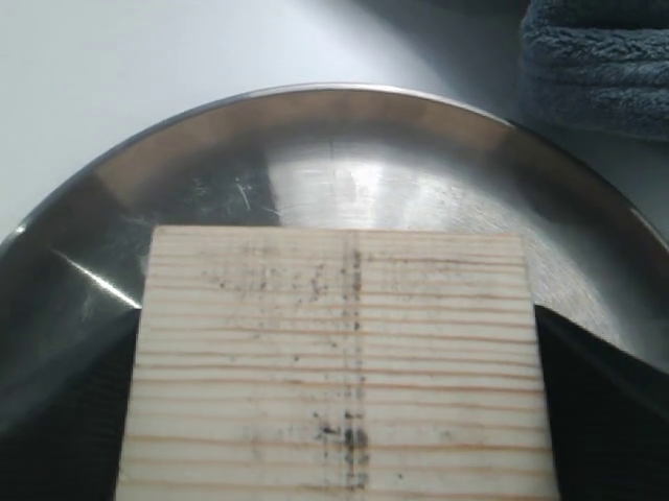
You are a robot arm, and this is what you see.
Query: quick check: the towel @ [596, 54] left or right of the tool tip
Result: right
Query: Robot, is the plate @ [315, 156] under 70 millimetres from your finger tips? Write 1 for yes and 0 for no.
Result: 0
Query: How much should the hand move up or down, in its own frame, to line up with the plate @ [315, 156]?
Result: 27 millimetres up
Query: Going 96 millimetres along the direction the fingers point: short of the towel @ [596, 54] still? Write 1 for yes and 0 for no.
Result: 0
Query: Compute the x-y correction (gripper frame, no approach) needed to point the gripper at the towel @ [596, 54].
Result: 83 millimetres to the right, then 65 millimetres up
